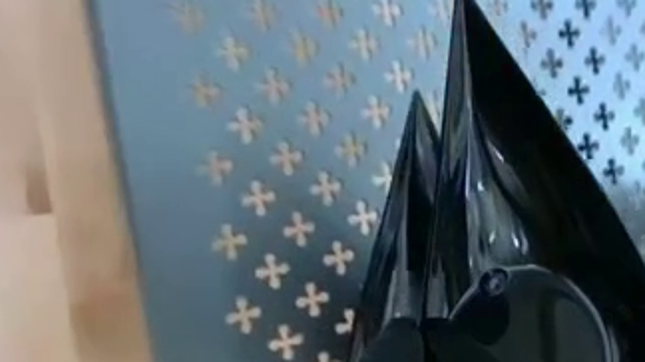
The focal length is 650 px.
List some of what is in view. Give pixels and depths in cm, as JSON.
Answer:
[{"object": "black teardrop plate", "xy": [524, 229], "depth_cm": 11.5}]

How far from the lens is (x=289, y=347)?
0.141 meters

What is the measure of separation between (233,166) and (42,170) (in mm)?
160

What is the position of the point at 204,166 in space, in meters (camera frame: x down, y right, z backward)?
(-0.003, -0.025, -0.140)

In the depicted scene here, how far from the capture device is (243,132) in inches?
5.67

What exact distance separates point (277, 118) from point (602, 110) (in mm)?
97

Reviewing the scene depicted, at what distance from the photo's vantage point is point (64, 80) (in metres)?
0.279

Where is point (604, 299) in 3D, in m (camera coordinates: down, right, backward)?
(0.023, 0.054, -0.119)

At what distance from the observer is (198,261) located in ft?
0.449

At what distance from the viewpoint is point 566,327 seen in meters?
0.114

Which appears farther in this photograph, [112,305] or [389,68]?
[112,305]

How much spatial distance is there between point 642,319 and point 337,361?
6.5cm

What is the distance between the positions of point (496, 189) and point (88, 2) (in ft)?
0.293

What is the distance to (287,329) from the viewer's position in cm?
14.2

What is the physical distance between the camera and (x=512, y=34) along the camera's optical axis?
0.570ft

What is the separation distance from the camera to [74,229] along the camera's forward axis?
27.4cm

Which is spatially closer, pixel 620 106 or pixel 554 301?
pixel 554 301
